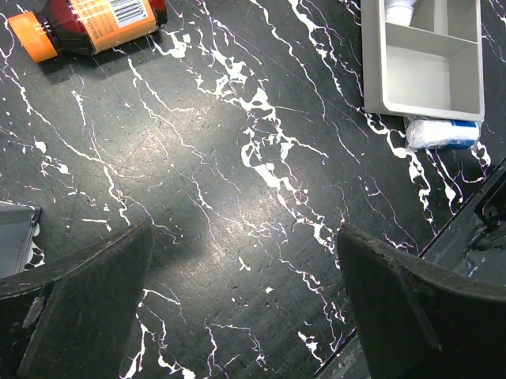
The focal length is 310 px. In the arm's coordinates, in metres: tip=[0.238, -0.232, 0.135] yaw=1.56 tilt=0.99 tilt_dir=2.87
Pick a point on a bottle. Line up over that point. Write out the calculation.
Bottle: at (392, 13)
Going straight down, the gripper lands at: (193, 223)
Error right in the picture ≈ 0.189 m
Error up in the picture ≈ 0.210 m
Picture right, in the arm's axes = (cos(yaw), sin(yaw)) = (cos(1.56), sin(1.56)) = (0.011, 1.000)
Picture up, in the arm's axes = (-sin(yaw), cos(yaw)) = (-1.000, 0.011)
Move = error right × picture right + error up × picture up = 0.189 × (0.011, 1.000) + 0.210 × (-1.000, 0.011) = (-0.208, 0.191) m
Goal = tip + move = (0.238, -0.232) + (-0.208, 0.191) = (0.030, -0.041) m
Length of the move = √((-0.208)² + 0.191²) = 0.282 m
Already lined up (within 0.02 m)? 0.282 ≥ 0.02, so no
